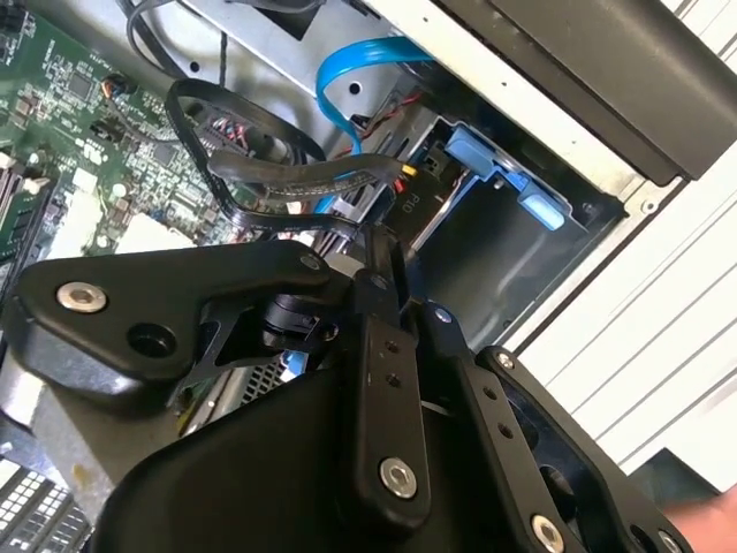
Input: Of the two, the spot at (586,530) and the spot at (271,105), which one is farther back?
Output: the spot at (271,105)
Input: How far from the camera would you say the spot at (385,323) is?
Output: about 103 mm
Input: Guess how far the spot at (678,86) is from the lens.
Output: about 131 mm
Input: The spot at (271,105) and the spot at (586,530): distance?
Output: about 266 mm
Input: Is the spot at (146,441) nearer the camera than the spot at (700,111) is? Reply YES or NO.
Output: YES
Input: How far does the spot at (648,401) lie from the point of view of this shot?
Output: about 376 mm
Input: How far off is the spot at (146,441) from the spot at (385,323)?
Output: about 53 mm
